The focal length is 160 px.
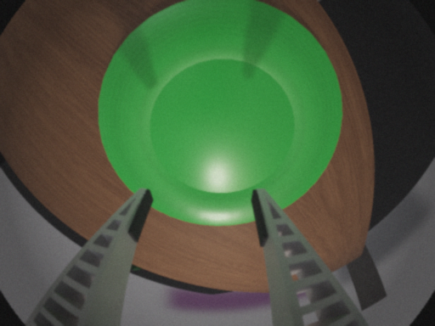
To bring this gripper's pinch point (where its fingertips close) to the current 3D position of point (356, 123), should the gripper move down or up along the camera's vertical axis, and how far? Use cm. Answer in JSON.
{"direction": "up", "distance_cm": 6.2}

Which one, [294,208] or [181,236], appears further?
[181,236]

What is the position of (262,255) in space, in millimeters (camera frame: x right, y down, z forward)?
(96, 196, 281)

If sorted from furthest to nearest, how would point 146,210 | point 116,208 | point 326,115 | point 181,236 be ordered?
point 181,236
point 116,208
point 326,115
point 146,210

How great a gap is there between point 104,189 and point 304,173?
240mm

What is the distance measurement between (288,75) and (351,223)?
1.185ft

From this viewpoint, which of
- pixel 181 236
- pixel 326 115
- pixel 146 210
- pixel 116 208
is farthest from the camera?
pixel 181 236

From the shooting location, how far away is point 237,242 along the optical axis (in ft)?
0.78

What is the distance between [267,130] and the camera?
0.414 ft

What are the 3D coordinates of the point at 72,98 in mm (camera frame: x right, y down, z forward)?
(-148, -66, 101)

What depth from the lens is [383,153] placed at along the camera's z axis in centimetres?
107.3

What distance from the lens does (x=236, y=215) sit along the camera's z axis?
0.17 metres

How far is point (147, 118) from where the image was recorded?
11.6 cm

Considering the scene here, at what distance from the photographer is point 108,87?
0.09 meters

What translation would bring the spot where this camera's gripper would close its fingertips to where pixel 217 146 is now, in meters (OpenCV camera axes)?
(0.010, -0.032, 0.051)

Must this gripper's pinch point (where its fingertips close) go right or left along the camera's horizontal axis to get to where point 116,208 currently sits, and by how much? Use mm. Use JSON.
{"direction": "left", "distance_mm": 137}

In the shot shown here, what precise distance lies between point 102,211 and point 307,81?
1.013 feet

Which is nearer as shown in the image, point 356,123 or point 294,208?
point 356,123

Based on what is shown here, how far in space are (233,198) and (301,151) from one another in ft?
0.28

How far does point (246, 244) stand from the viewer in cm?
24.2

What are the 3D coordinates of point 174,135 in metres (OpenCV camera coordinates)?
(-0.036, -0.023, 0.127)

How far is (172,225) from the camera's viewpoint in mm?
206

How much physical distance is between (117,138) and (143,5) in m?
0.12

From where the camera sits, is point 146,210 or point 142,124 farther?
point 142,124

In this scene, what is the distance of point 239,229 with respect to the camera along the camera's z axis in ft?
0.70

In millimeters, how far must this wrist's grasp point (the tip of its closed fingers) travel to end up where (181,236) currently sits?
179

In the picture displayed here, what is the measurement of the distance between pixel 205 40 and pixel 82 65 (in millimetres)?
116
